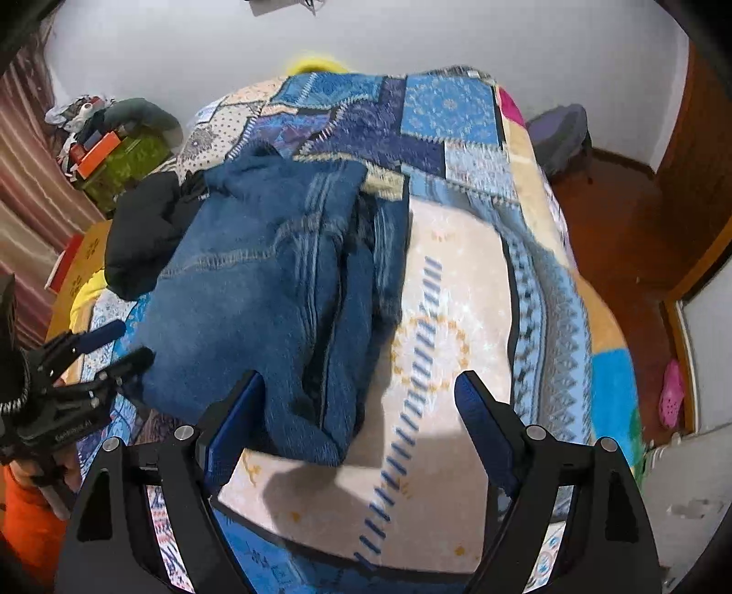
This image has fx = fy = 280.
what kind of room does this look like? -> a bedroom
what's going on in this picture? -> a gripper with two dark fingers is over a bed where some folded denim is lying, with another gripper or robot arm coming in from the left.
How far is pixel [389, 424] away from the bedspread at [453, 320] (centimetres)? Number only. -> 8.1
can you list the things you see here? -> folded blue denim, a black cloth or bag, a patchwork cover, a pile of stuff by a curtain, a pink shoe on the floor, and black gripper parts.
